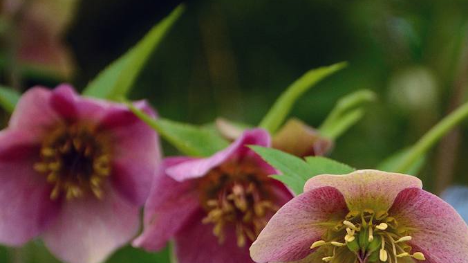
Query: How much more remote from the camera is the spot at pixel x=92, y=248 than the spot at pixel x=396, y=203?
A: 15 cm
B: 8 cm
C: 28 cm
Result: B
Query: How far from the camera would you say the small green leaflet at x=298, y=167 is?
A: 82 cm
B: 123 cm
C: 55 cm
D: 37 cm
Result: D
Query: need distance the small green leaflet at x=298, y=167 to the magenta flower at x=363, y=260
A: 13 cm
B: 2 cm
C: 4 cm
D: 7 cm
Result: C
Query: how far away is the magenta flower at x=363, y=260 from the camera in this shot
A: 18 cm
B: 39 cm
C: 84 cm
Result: B
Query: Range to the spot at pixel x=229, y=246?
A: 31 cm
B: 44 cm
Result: B
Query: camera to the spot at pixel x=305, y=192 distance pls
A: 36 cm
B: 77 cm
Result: A
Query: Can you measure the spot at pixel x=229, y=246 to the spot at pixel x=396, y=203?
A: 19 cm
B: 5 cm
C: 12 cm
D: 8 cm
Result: D
